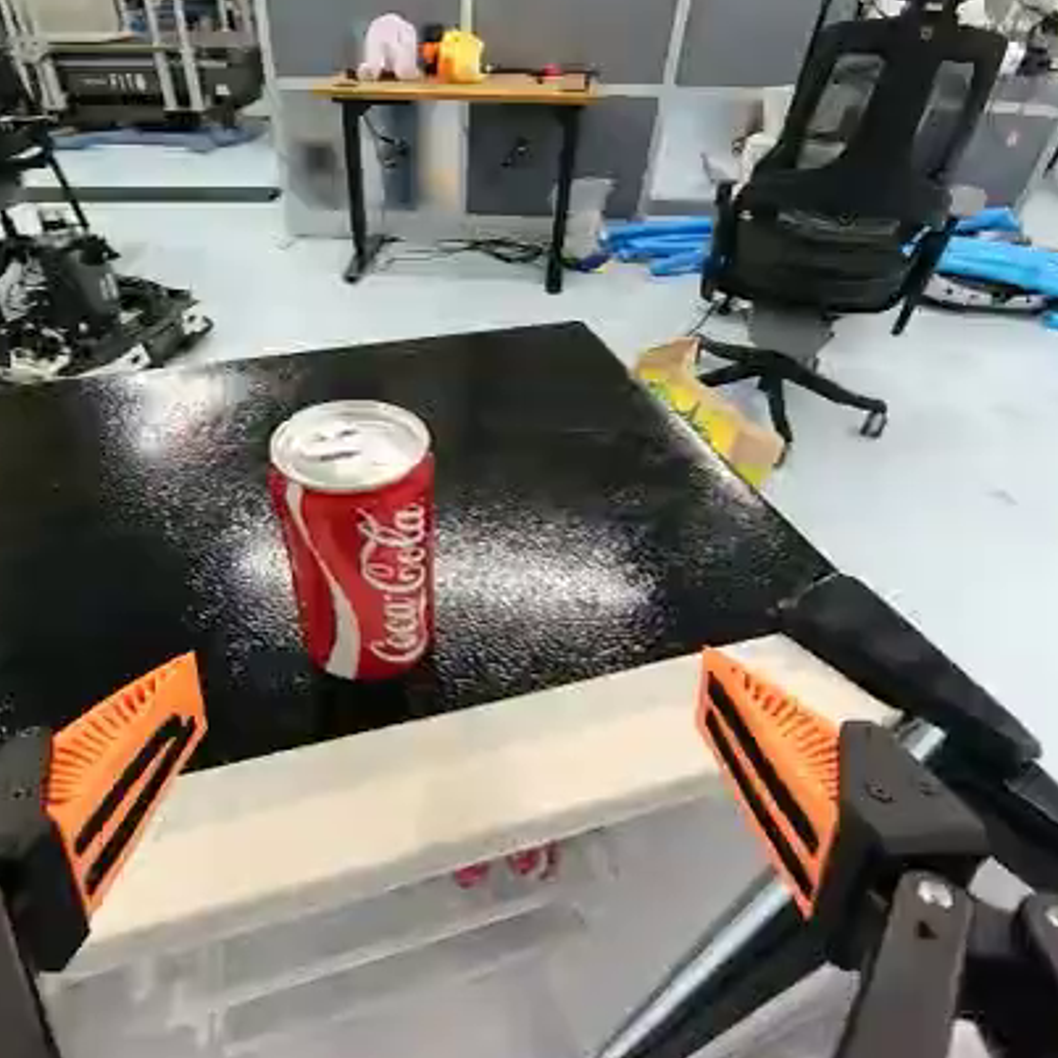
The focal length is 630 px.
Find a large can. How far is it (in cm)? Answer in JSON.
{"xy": [351, 477], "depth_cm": 20.1}
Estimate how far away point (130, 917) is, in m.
0.197
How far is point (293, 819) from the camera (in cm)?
22.0
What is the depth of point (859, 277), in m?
1.592
